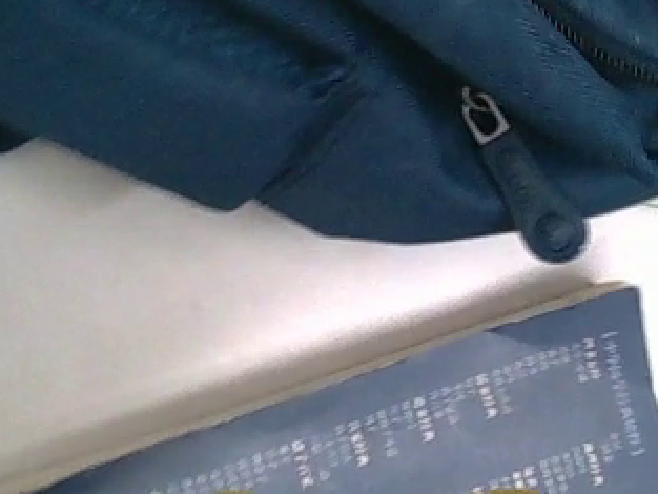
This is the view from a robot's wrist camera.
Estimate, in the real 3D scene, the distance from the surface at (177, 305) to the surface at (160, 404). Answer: 2.3 cm.
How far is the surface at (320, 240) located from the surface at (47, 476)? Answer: 8.2 cm.
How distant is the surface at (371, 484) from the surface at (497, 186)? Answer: 7.5 cm.
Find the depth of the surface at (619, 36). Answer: 15.8 cm.
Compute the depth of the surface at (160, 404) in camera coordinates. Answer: 19.6 cm.
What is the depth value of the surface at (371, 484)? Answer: 19.3 cm.
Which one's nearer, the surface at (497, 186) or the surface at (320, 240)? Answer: The surface at (497, 186).
